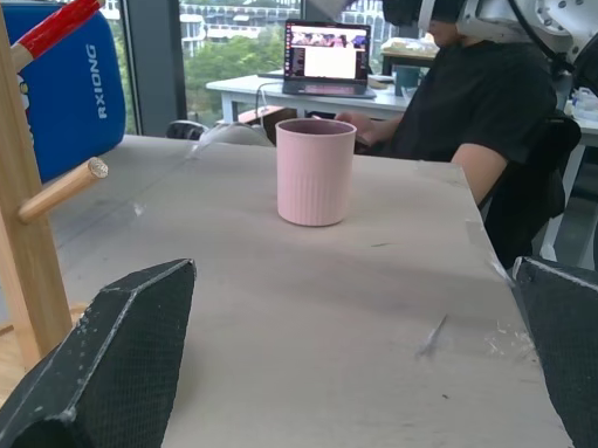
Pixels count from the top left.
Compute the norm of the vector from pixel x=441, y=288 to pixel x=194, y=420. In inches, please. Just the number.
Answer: 8.4
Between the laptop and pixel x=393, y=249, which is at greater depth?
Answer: laptop
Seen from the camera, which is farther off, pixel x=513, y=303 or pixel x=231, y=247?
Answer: pixel x=231, y=247
